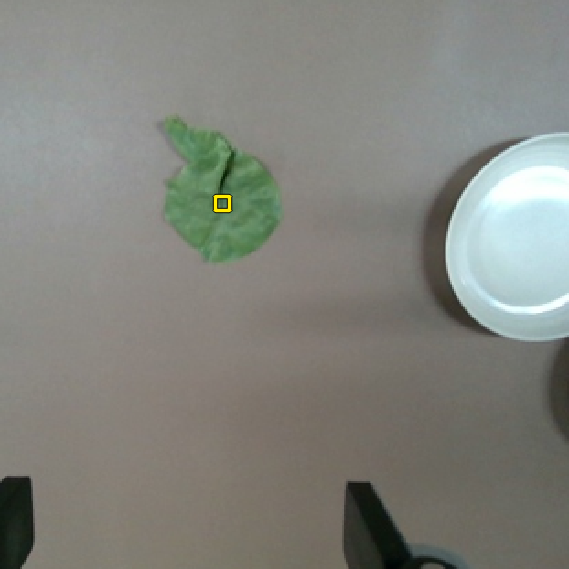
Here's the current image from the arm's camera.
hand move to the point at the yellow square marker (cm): right: 0.9, up: 13.1, forward: 36.0
